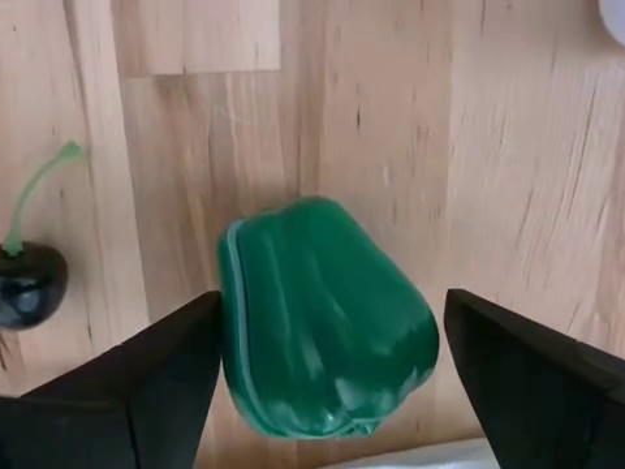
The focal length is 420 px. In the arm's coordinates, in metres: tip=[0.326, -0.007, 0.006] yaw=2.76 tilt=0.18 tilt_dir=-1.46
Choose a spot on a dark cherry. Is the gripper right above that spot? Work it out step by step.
Dark cherry: at (12, 283)
Spot straight below the gripper: (340, 307)
Gap right in the image ≈ -0.085 m
Gap up in the image ≈ 0.006 m
Image right, in the arm's axes = (cos(yaw), sin(yaw)) = (cos(2.76), sin(2.76)) = (-0.928, 0.372)
Image up, in the arm's axes = (-sin(yaw), cos(yaw)) = (-0.372, -0.928)
Move = gap right × image right + gap up × image up = -0.085 × (-0.928, 0.372) + 0.006 × (-0.372, -0.928) = (0.077, -0.037) m
Target = tip + move = (0.326, -0.007) + (0.077, -0.037) = (0.403, -0.044) m
Distance to move = √(0.077² + (-0.037)²) = 0.085 m
Lined up (within 0.02 m)? 0.085 ≥ 0.02, so no
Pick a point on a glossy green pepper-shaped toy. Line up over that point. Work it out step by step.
Glossy green pepper-shaped toy: at (322, 319)
Spot straight below the gripper: (340, 307)
Gap right in the image ≈ -0.004 m
Gap up in the image ≈ 0.005 m (measured parallel to the ground, though from here the point appears below the landing spot)
Image right, in the arm's axes = (cos(yaw), sin(yaw)) = (cos(2.76), sin(2.76)) = (-0.928, 0.372)
Image up, in the arm's axes = (-sin(yaw), cos(yaw)) = (-0.372, -0.928)
Move = gap right × image right + gap up × image up = -0.004 × (-0.928, 0.372) + 0.005 × (-0.372, -0.928) = (0.002, -0.006) m
Target = tip + move = (0.326, -0.007) + (0.002, -0.006) = (0.328, -0.013) m
Distance to move = √(0.002² + (-0.006)²) = 0.006 m
Already lined up (within 0.02 m)? 0.006 < 0.02, so yes
